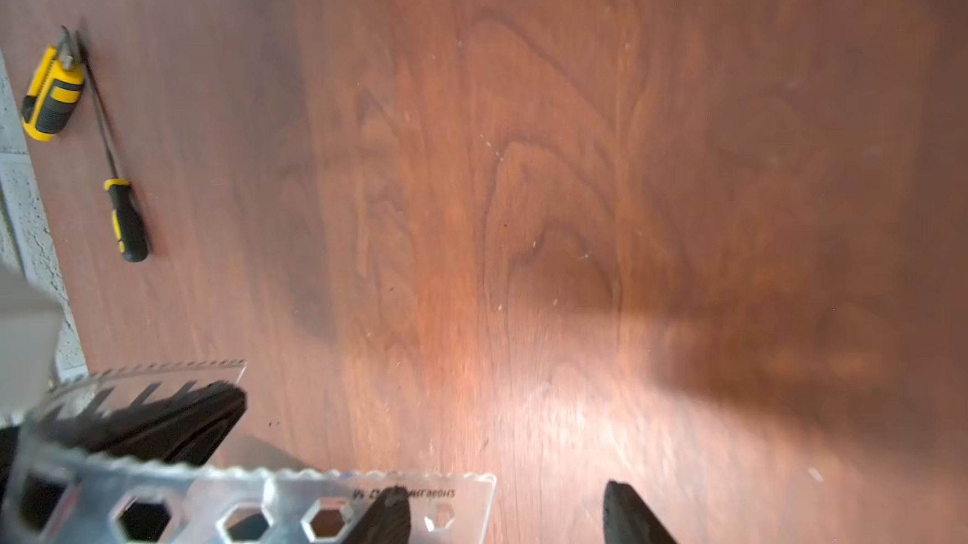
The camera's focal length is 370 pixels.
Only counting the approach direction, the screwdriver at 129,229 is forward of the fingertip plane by 21 centimeters.
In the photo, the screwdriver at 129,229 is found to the left of the gripper.
